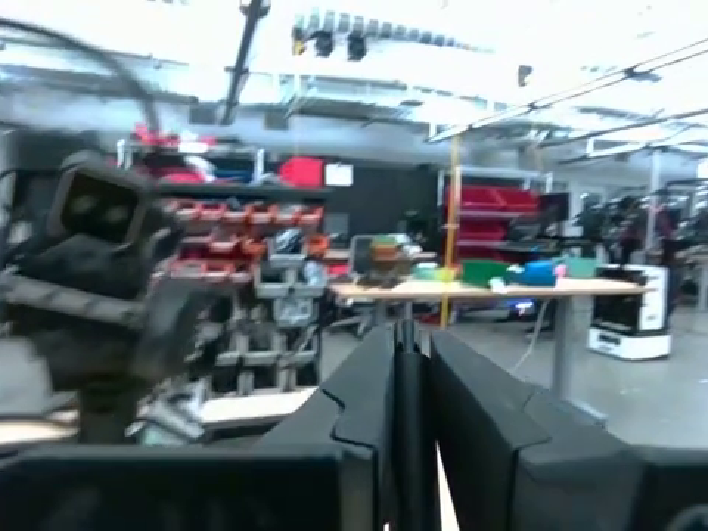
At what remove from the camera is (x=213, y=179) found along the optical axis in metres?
2.060

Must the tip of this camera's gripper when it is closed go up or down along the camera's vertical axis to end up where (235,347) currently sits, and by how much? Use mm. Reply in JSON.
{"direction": "down", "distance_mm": 338}

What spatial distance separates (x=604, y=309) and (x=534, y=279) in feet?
6.921

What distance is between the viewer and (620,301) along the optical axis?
398.7 cm

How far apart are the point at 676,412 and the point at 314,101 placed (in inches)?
163.12

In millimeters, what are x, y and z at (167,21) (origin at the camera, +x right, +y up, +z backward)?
(-1398, 1831, -3574)

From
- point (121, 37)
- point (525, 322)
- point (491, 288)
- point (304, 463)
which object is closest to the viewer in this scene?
point (304, 463)

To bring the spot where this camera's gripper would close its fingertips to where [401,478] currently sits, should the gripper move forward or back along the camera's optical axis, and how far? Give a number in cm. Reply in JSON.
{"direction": "back", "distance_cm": 2.8}

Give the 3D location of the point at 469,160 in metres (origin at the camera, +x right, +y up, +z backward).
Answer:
(1.279, 1.163, -5.228)

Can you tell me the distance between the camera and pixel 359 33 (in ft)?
12.760

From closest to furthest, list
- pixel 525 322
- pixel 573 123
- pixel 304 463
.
pixel 304 463
pixel 525 322
pixel 573 123

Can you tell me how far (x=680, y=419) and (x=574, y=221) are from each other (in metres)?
2.367

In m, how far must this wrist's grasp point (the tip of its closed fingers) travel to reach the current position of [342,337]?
4.035

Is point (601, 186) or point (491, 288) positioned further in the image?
point (601, 186)

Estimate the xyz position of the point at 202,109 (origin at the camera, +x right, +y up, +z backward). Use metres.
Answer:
(-1.551, 1.599, -4.908)

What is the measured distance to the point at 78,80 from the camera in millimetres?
4561

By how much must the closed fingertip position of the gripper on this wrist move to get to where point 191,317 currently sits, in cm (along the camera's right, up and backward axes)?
(-11.4, -1.4, -19.0)

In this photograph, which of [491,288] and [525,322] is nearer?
[491,288]

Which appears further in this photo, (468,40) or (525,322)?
(525,322)

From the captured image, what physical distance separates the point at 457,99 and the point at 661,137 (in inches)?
88.87

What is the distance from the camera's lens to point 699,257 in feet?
15.918

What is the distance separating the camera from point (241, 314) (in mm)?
2086

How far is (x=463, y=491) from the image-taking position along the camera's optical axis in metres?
0.077

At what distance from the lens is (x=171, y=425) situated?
1.540 feet

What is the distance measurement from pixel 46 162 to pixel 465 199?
14.952 ft

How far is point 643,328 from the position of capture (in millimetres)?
3817

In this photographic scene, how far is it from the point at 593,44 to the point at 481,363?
508.0cm
